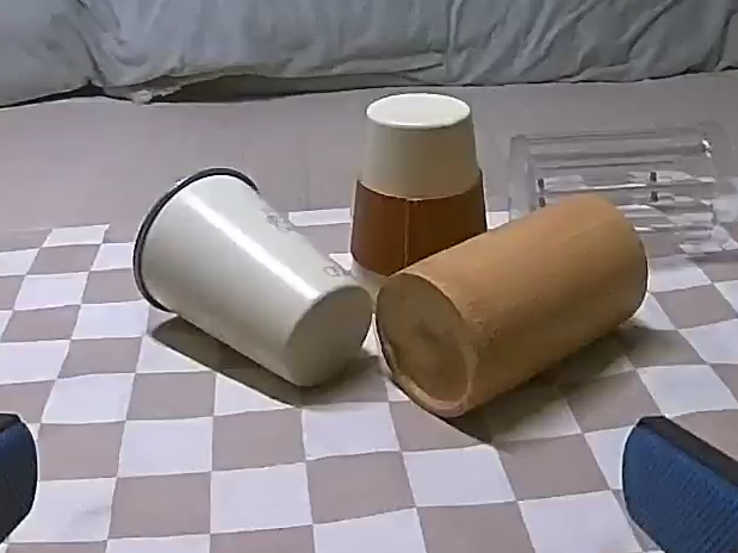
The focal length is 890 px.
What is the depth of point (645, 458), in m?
0.13
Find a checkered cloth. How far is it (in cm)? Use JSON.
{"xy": [222, 515], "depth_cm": 33.8}
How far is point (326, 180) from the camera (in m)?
0.84
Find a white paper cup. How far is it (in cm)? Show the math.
Location: (215, 258)
Opposite edges: (157, 202), (338, 370)
Size in the image = √((338 − 157)² + (370 − 202)²) = 247 px
True size ≈ 12.4 cm
Depth = focal length × true size ÷ size in the image = 890 × 12.4 ÷ 247 = 44.7 cm
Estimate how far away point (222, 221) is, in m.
0.43
